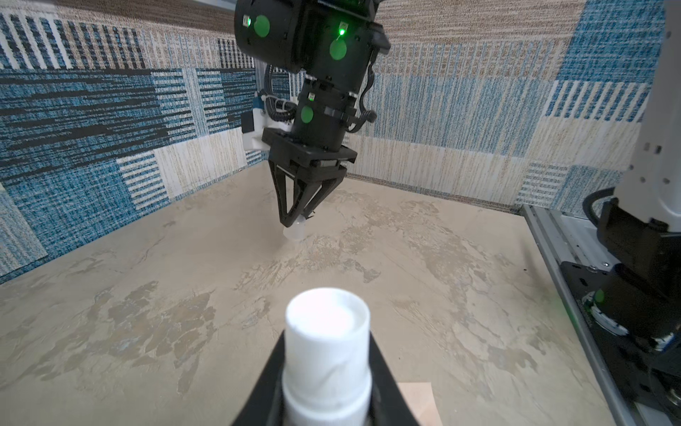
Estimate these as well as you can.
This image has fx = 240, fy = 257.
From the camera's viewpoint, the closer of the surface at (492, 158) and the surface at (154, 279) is the surface at (154, 279).
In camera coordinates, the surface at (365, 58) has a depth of 0.22 metres.
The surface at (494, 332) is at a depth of 0.29 metres.
